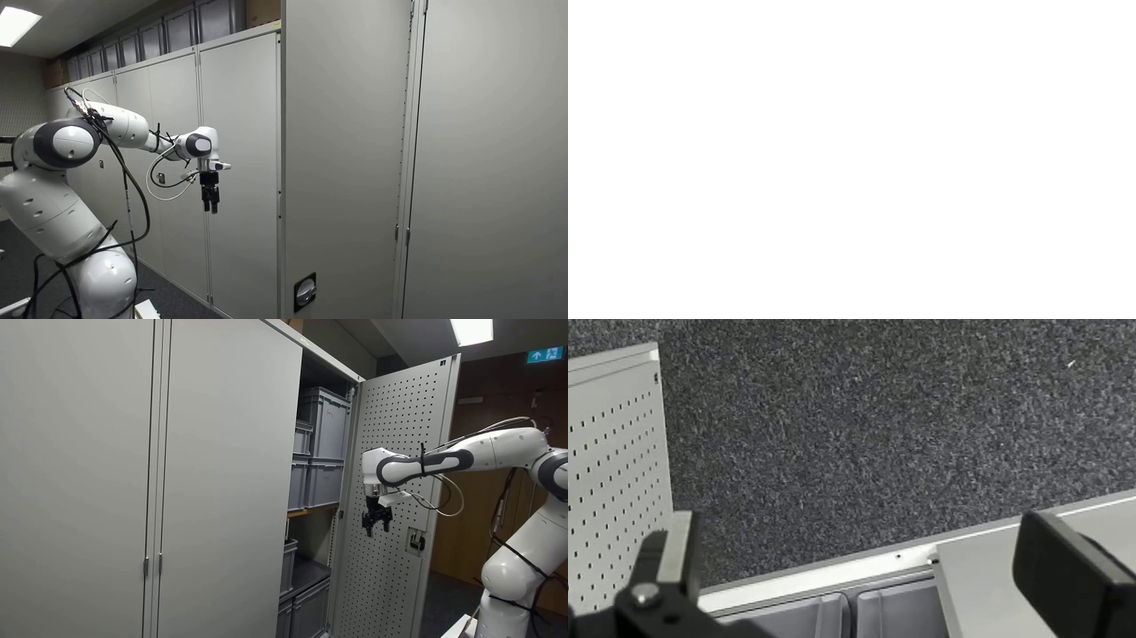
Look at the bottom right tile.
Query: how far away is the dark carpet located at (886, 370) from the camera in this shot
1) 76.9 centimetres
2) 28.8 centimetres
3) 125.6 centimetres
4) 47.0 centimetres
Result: 3
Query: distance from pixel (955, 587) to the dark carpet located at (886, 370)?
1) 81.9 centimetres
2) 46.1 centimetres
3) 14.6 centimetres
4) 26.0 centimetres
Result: 2
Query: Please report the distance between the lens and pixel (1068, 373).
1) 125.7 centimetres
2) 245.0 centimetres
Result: 1
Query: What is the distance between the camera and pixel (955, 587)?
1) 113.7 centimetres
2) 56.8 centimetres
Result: 1
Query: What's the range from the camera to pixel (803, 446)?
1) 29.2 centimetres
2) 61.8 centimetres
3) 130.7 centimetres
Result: 3
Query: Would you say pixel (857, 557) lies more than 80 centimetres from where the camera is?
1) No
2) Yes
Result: 2
